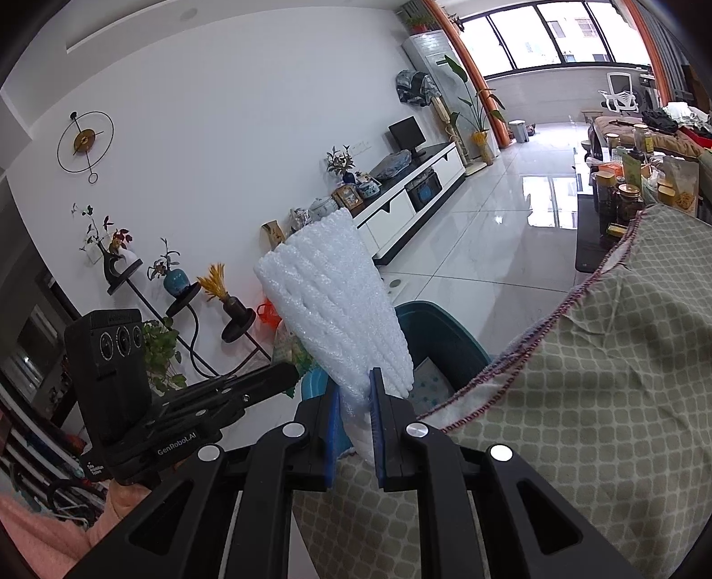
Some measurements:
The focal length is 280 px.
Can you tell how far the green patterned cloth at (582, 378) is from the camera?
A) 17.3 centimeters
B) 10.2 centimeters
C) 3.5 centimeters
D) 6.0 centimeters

B

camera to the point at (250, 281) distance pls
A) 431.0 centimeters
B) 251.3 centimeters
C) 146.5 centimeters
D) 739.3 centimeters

C

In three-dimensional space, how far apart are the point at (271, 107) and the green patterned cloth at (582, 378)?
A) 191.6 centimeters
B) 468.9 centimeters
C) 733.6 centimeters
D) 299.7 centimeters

A

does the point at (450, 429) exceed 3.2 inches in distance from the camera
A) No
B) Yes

B

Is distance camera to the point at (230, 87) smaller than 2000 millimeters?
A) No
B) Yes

B

